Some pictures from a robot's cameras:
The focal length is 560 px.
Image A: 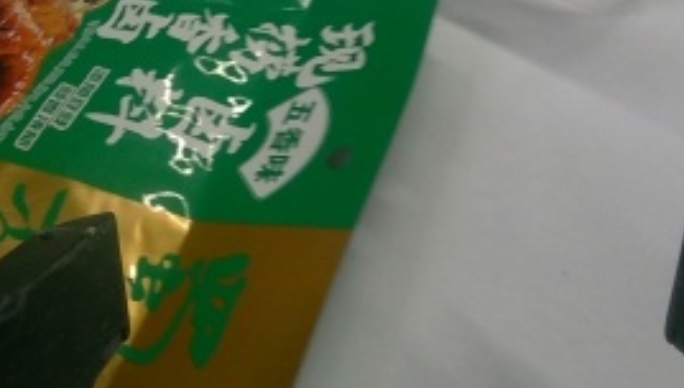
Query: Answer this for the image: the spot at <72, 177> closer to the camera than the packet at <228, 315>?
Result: No.
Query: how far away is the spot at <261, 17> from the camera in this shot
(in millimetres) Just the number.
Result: 193
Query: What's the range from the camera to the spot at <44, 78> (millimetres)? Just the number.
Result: 188
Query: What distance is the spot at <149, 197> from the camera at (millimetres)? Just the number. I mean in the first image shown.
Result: 158
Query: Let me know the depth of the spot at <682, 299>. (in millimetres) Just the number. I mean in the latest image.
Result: 85
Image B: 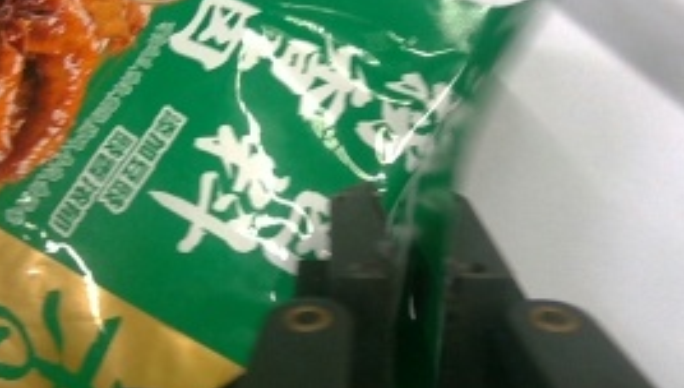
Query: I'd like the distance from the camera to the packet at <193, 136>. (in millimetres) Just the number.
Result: 126
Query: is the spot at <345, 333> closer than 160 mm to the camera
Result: Yes.
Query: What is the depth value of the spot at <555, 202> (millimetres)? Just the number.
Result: 133
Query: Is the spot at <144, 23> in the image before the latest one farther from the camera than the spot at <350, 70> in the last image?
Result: Yes.
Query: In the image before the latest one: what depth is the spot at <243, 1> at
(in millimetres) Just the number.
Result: 197
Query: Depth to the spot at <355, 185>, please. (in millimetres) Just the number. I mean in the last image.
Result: 116
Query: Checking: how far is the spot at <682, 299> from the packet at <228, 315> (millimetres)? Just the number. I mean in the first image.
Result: 94
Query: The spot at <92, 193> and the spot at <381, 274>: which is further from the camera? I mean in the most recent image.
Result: spot at <92, 193>
